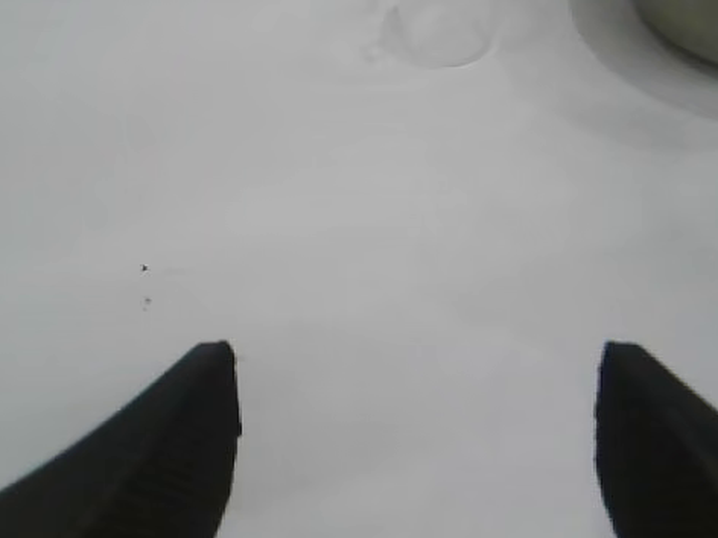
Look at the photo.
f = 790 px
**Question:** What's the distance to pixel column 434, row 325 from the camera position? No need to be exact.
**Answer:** 38 cm

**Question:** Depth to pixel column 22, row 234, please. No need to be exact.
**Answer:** 42 cm

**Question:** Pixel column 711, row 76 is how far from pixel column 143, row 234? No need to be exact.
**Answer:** 33 cm

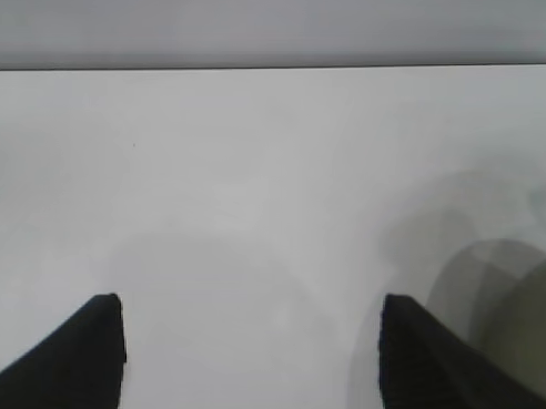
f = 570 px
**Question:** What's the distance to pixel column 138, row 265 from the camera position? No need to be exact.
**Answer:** 27 cm

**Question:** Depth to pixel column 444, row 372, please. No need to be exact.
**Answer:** 9 cm

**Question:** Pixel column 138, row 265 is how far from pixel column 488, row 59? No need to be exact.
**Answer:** 39 cm

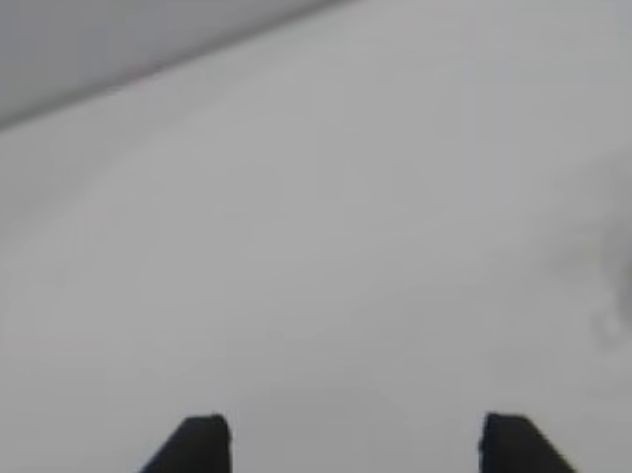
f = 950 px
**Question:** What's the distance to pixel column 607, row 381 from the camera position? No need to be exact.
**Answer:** 37 cm

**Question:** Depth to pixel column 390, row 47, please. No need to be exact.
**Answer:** 51 cm

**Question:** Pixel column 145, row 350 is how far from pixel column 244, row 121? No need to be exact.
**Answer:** 14 cm

